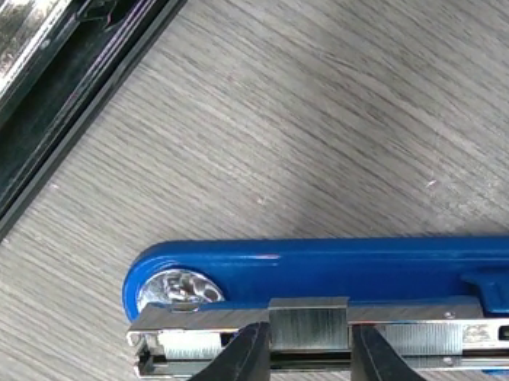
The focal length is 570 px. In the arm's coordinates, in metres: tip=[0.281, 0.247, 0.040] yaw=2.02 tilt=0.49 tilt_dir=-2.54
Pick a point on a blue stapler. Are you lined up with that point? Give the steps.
Blue stapler: at (489, 304)
Spot straight below the gripper: (310, 332)
Error right in the picture ≈ 0.045 m
Error up in the picture ≈ 0.009 m
Picture right, in the arm's axes = (cos(yaw), sin(yaw)) = (cos(2.02), sin(2.02)) = (-0.434, 0.901)
Picture up, in the arm's axes = (-sin(yaw), cos(yaw)) = (-0.901, -0.434)
Move = error right · picture right + error up · picture up = 0.045 · (-0.434, 0.901) + 0.009 · (-0.901, -0.434) = (-0.028, 0.037) m
Target = tip + move = (0.281, 0.247) + (-0.028, 0.037) = (0.253, 0.284) m
Distance to move = √((-0.028)² + 0.037²) = 0.046 m
Lined up (within 0.02 m)? 0.046 ≥ 0.02, so no
